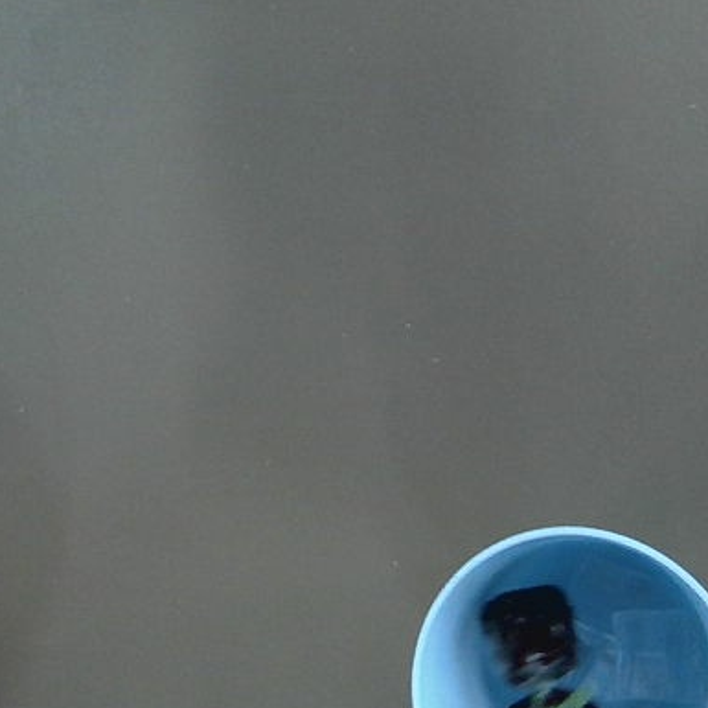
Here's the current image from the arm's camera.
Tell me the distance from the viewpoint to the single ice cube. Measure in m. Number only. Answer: 0.240
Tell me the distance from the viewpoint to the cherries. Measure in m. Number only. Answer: 0.244
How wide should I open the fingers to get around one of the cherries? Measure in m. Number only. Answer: 0.024
